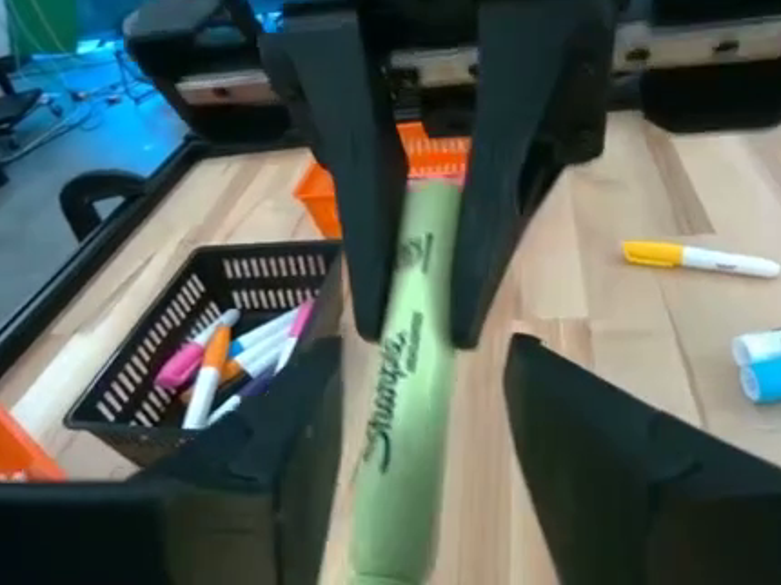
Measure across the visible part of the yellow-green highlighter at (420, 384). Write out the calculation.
Real size: about 1.5 cm
Edges: (379, 380), (451, 388)
Apparent size = sqrt((451 - 379)^2 + (388 - 380)^2) = 72 px
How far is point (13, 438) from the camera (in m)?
0.287
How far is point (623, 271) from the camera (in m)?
0.373
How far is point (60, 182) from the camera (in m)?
3.112
